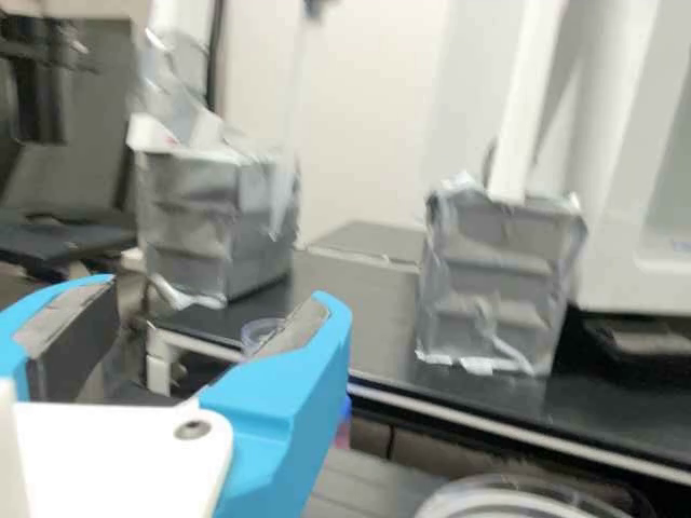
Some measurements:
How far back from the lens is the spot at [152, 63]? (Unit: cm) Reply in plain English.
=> The depth of the spot at [152, 63] is 35.1 centimetres.
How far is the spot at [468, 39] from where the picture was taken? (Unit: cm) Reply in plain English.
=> From the viewpoint of this photo, the spot at [468, 39] is 49.1 centimetres away.
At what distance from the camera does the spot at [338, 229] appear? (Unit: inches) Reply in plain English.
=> In camera coordinates, the spot at [338, 229] has a depth of 29.0 inches.
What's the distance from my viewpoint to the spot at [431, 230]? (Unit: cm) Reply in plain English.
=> The spot at [431, 230] appears at a camera distance of 31.5 centimetres.
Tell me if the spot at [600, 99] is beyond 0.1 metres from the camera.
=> Yes
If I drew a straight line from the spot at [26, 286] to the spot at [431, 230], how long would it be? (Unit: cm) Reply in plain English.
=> The spot at [26, 286] and the spot at [431, 230] sit about 36.9 centimetres from each other.
